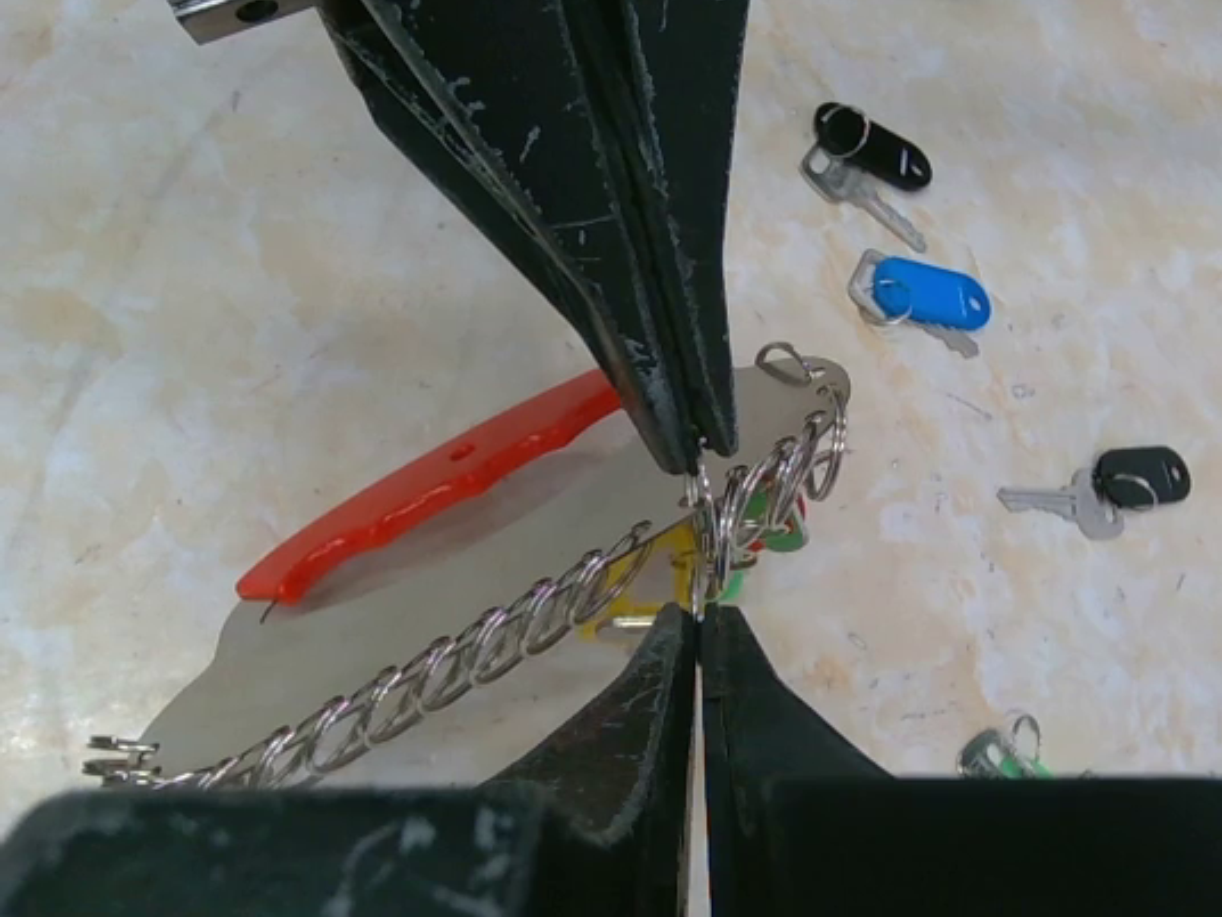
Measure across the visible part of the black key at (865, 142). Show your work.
True size ≈ 4.9 cm
Edge pixels: (813, 117), (932, 176)
Size in the image = √((932 − 813)² + (176 − 117)²) = 133 px
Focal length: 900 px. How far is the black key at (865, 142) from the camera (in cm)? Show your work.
Distance = focal length × true size ÷ size in the image = 900 × 4.9 ÷ 133 = 33.2 cm
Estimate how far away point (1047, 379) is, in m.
0.324
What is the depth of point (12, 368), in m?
0.201
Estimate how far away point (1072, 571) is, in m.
0.306
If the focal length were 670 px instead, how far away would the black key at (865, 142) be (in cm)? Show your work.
Distance = focal length × true size ÷ size in the image = 670 × 4.9 ÷ 133 = 24.7 cm
